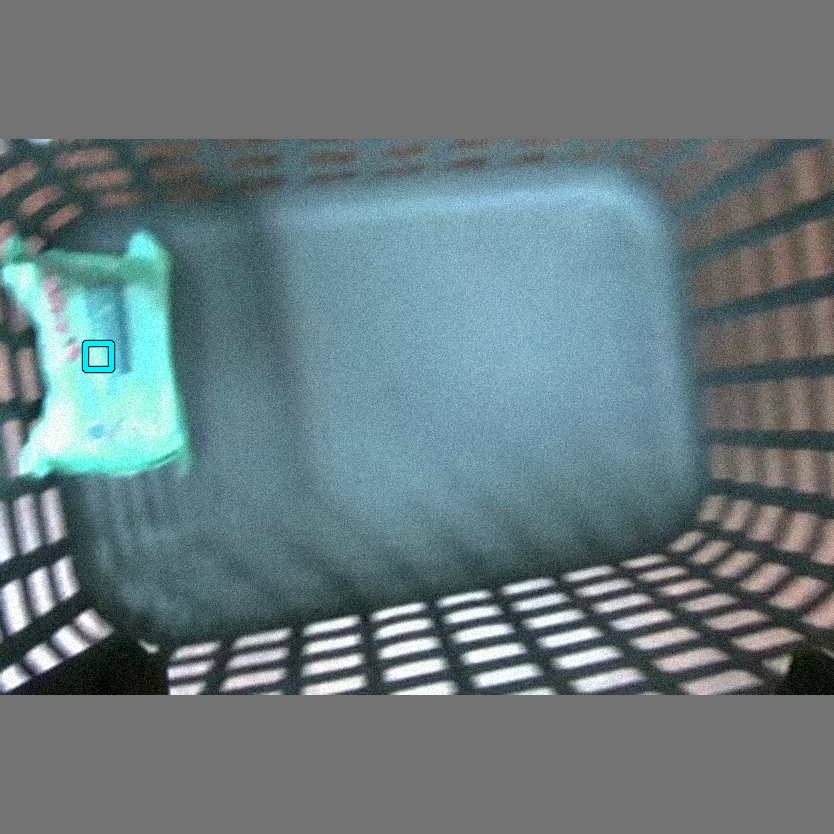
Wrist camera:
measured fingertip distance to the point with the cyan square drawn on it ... 291 mm
